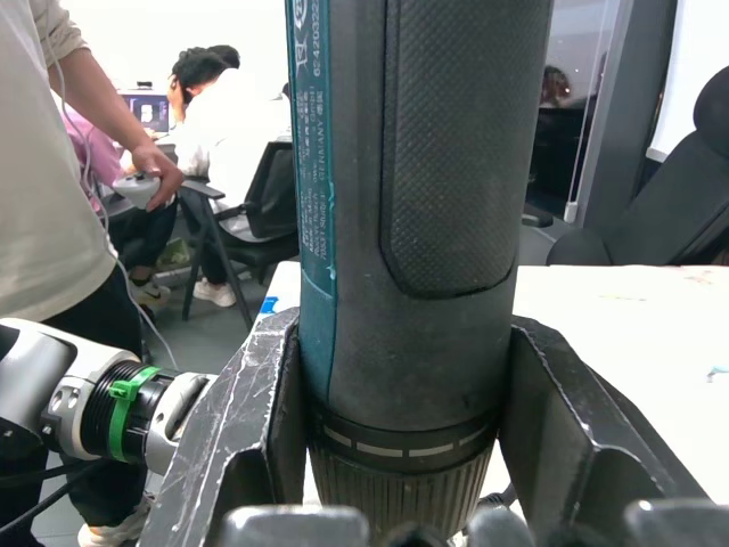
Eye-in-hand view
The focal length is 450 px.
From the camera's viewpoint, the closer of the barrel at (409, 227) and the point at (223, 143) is the barrel at (409, 227).
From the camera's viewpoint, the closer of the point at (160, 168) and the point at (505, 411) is the point at (505, 411).
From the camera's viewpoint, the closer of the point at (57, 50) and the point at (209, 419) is the point at (209, 419).
